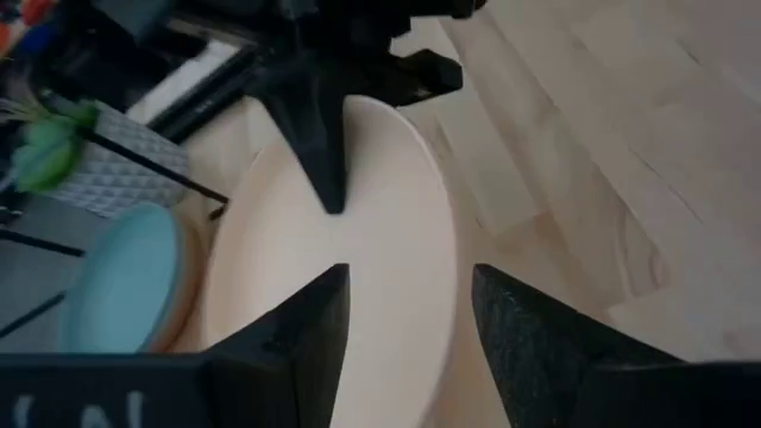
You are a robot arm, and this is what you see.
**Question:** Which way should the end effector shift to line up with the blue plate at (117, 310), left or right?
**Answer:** That's left.

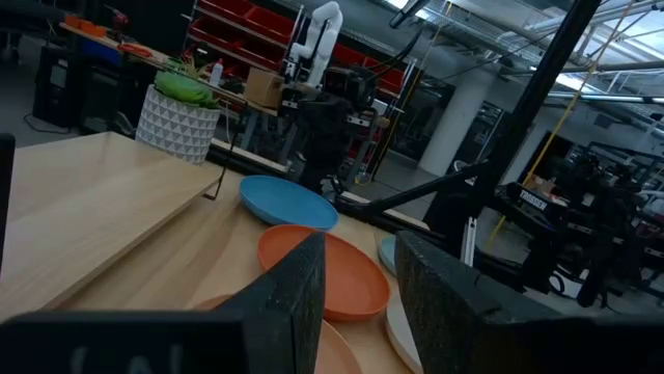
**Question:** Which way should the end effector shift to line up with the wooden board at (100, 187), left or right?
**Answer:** That's left.

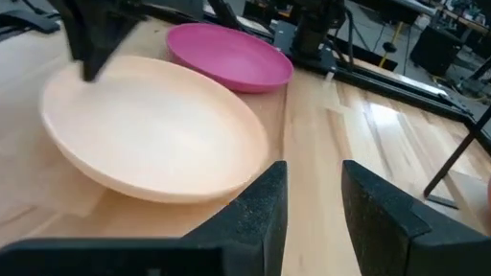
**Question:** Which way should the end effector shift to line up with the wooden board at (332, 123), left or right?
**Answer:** That's right.

